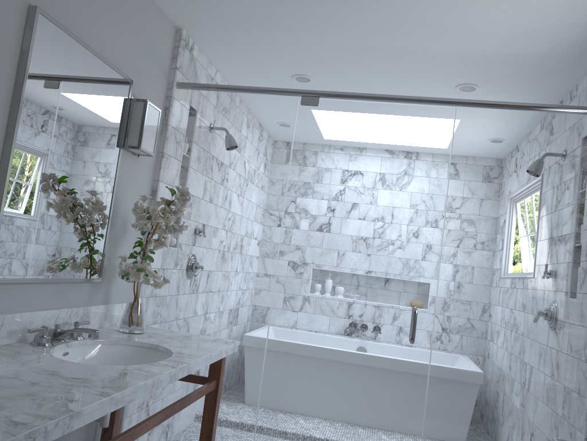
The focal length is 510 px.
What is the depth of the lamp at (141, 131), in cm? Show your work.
Edge pixels: (146, 99), (137, 155)
Actual size ≈ 28.4 cm
Size in the image = √((146 - 137)² + (155 - 99)²) = 57 px
Distance = focal length × actual size / size in the image = 510 × 28.4 / 57 = 254.1 cm
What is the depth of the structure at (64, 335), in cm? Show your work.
Edge pixels: (31, 342), (99, 332)
Actual size ≈ 26.9 cm
Size in the image = √((99 - 31)² + (342 - 332)²) = 69 px
Distance = focal length × actual size / size in the image = 510 × 26.9 / 69 = 198.8 cm
